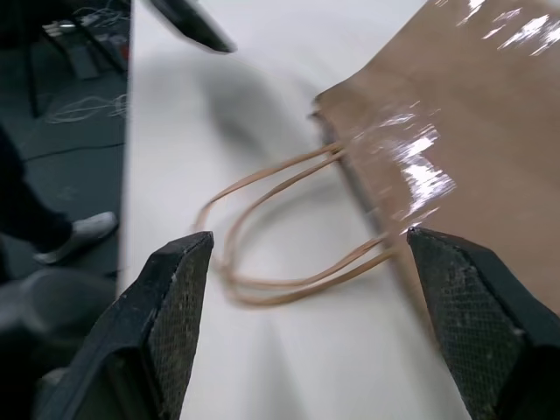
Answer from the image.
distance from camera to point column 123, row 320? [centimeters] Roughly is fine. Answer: Roughly 6 cm.
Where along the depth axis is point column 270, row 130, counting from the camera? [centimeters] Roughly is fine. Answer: Roughly 28 cm.
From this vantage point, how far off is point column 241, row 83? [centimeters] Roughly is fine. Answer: Roughly 33 cm.
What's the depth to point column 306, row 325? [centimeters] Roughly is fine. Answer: Roughly 17 cm.
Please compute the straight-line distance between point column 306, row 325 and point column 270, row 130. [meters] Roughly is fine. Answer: Roughly 0.16 m.
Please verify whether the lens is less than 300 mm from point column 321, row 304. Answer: Yes.
